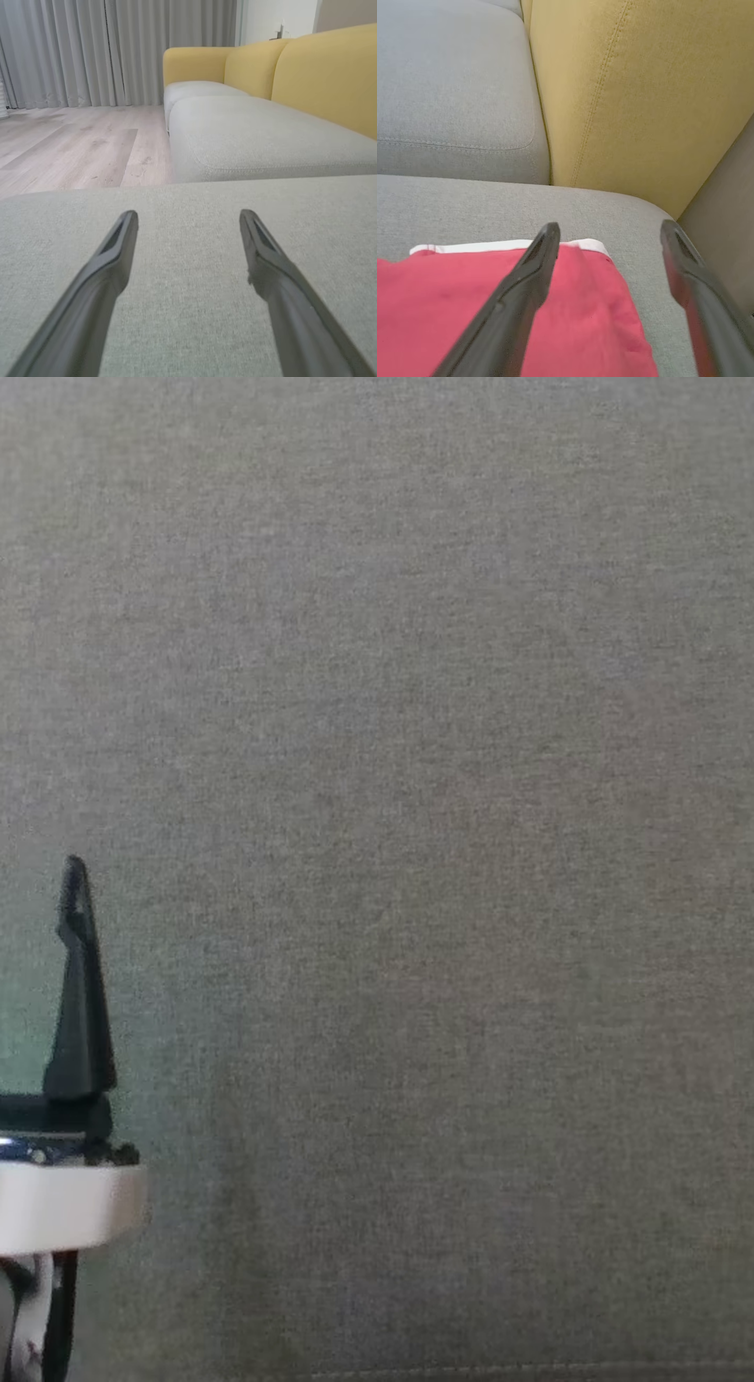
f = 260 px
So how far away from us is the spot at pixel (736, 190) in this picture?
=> 0.450 meters.
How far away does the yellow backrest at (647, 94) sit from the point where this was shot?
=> 0.352 meters.
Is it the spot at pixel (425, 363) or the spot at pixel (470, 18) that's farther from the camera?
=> The spot at pixel (470, 18).
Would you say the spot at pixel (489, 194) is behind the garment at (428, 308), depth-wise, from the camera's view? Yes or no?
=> Yes.
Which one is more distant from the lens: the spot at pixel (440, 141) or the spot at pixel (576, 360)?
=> The spot at pixel (440, 141).
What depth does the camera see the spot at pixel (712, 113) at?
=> 0.377 meters.
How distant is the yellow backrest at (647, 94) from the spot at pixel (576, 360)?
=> 0.327 meters.
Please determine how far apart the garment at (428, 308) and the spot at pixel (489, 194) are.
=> 0.172 meters.
